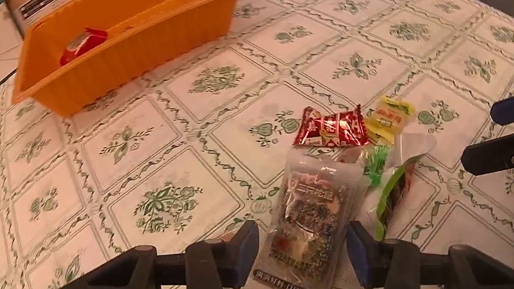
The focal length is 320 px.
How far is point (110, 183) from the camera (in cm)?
22.1
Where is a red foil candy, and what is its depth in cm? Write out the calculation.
Position in the image: (334, 128)
Opposite edges: (299, 128), (366, 125)
Span in the image = √((366 − 299)² + (128 − 125)²) = 67 px
Physical span ≈ 4.9 cm
Depth = focal length × physical span / span in the image = 320 × 4.9 / 67 = 23.4 cm
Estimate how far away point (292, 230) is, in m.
0.164
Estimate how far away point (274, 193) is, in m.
0.212
